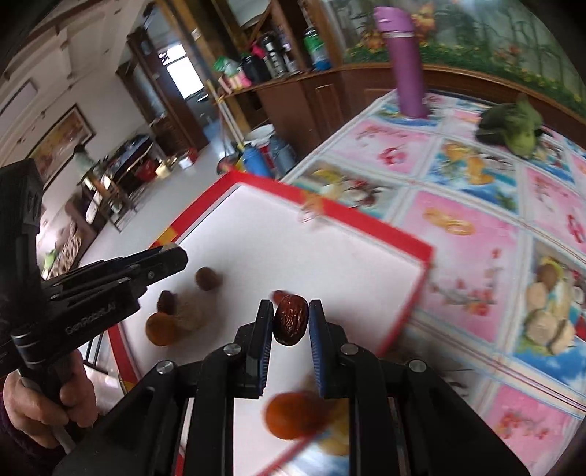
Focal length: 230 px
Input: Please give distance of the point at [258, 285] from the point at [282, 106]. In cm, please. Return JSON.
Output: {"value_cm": 147.9}
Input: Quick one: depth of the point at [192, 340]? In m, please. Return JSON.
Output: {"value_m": 0.180}
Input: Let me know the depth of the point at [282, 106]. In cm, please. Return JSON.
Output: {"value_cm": 130.2}
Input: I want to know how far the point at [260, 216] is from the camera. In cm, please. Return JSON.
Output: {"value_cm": 25.2}
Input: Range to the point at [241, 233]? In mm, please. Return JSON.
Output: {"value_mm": 244}
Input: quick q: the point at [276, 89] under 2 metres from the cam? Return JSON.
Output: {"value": true}
